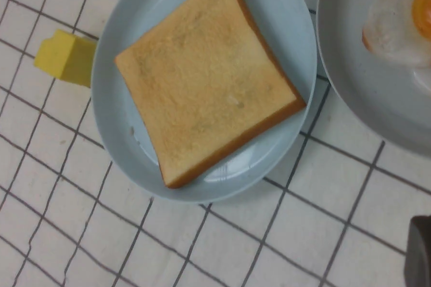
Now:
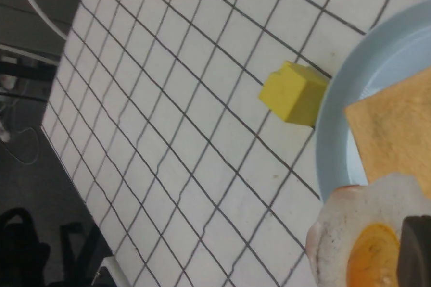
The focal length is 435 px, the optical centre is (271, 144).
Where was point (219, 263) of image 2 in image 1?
[15, 248]
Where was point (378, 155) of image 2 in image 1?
[145, 90]
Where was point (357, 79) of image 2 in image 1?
[123, 36]
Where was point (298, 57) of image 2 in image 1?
[74, 30]
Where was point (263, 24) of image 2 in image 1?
[39, 9]
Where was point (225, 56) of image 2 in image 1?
[4, 45]
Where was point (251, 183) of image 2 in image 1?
[41, 157]
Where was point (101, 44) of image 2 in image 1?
out of view
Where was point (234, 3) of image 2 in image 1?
out of view
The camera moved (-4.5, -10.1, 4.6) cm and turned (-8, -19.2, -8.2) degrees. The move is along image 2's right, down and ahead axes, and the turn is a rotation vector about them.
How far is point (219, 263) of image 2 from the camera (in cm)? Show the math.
Same point in image 1: (15, 248)
Lens distortion: small
With the camera's turn undone = (15, 248) rotated by (8, 19.2, 8.2) degrees = (181, 154)
Parallax in y = 154 − 263 = -109 px
Pixels from centre = 154 − 144 = 10 px
Depth = (focal length × move down − pixels from centre × move ahead) ÷ parallax = (435 × (-10.1) − 10 × 4.6) ÷ (-109) = (-4393.5 − 46) ÷ (-109) = -4439.5 ÷ (-109) = 40.7 cm
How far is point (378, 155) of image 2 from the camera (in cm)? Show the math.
Same point in image 1: (145, 90)
Lens distortion: small
With the camera's turn undone = (145, 90) rotated by (8, 19.2, 8.2) degrees = (306, 23)
Parallax in y = 23 − 155 = -132 px
Pixels from centre = 23 − 144 = -121 px
Depth = (focal length × move down − pixels from centre × move ahead) ÷ parallax = (435 × (-10.1) − (-121) × 4.6) ÷ (-132) = (-4393.5 − (-556.6)) ÷ (-132) = -3836.9 ÷ (-132) = 29.1 cm
